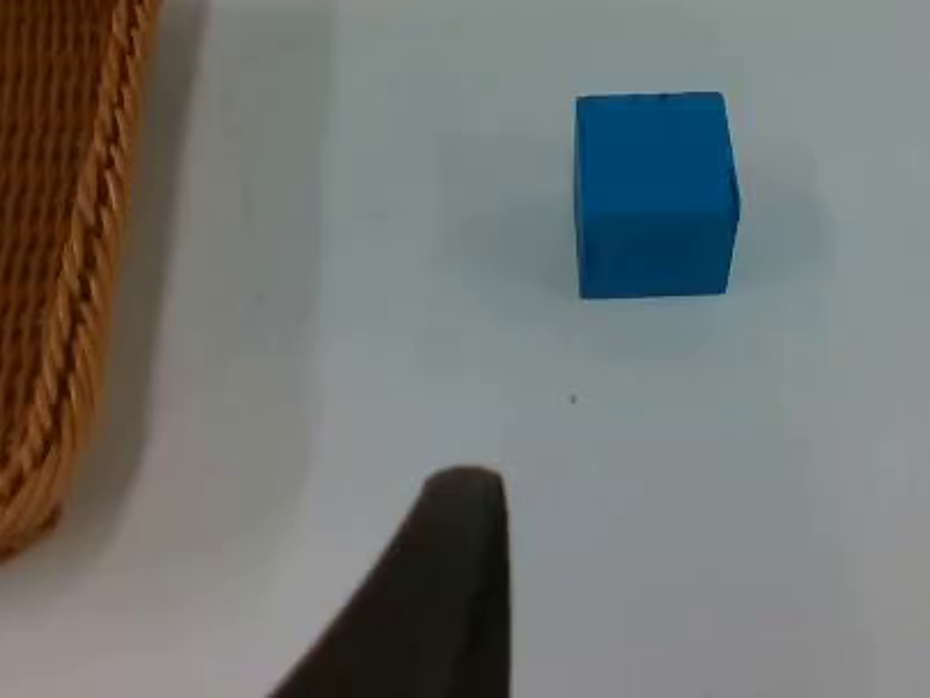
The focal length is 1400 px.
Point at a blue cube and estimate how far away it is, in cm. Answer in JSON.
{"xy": [655, 196], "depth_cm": 43.3}
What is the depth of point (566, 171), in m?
0.506
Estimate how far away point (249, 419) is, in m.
0.438
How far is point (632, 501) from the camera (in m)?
0.421
